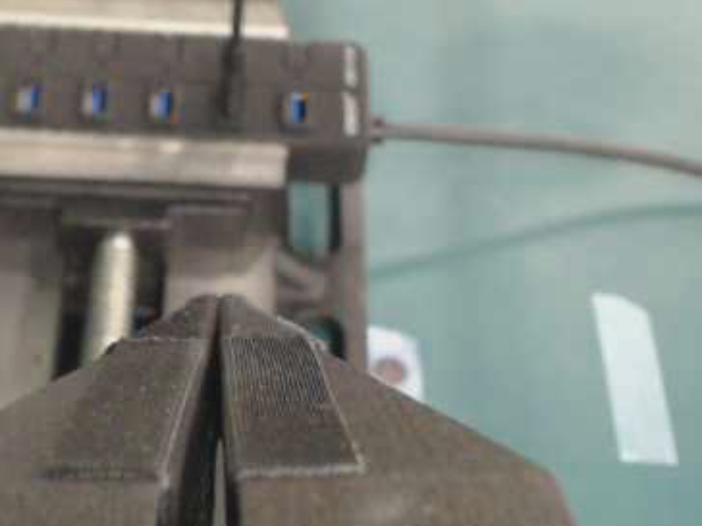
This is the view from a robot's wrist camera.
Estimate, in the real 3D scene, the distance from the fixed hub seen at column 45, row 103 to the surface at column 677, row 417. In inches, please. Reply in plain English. The straight-line distance between the fixed hub seen at column 45, row 103 and the surface at column 677, row 417 is 7.5 in.
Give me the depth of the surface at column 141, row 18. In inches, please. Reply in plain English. From the viewpoint of this photo, the surface at column 141, row 18 is 13.7 in away.
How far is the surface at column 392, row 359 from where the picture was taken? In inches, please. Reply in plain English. Relative to the camera, the surface at column 392, row 359 sits at a depth of 13.3 in.
